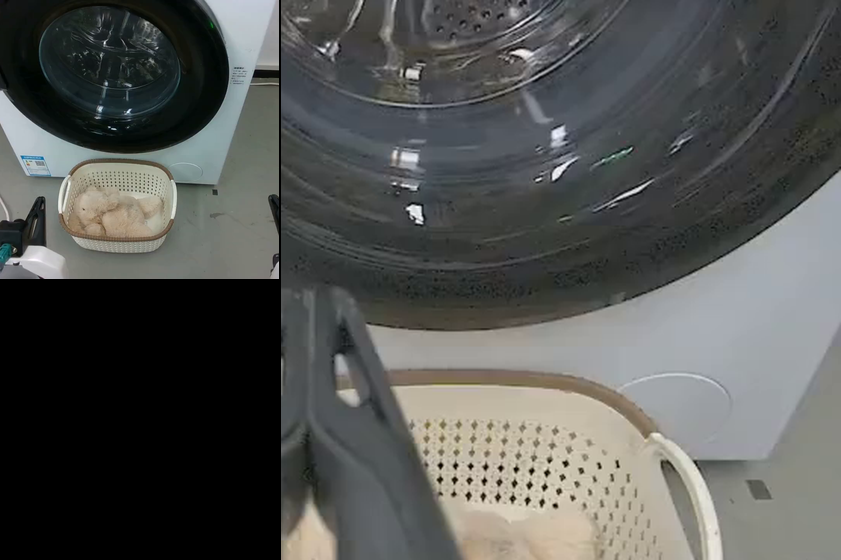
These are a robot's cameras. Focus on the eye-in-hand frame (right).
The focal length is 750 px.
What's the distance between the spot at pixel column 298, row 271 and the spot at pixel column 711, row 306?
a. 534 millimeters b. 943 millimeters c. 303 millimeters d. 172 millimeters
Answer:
c
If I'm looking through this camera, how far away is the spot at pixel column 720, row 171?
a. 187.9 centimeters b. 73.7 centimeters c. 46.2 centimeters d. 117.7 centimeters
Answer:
c
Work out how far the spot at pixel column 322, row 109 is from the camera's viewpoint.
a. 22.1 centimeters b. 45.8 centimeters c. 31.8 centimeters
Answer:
b
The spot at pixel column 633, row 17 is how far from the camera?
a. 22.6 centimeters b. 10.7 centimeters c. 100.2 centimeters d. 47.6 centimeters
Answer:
d
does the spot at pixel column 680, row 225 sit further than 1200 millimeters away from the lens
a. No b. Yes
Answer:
a
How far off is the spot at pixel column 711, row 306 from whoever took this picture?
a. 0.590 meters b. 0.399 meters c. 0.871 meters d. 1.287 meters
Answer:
a
